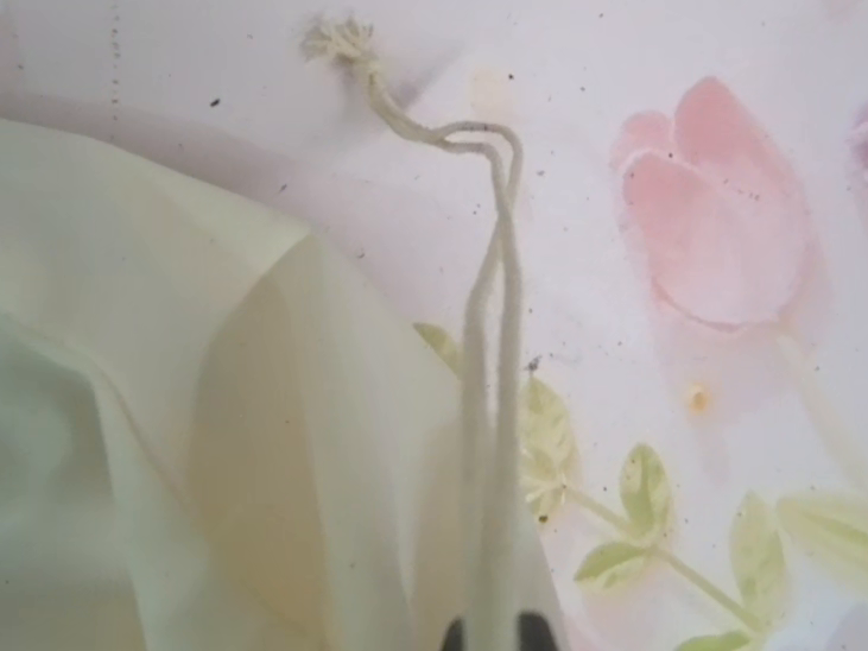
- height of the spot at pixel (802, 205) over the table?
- 0.0 cm
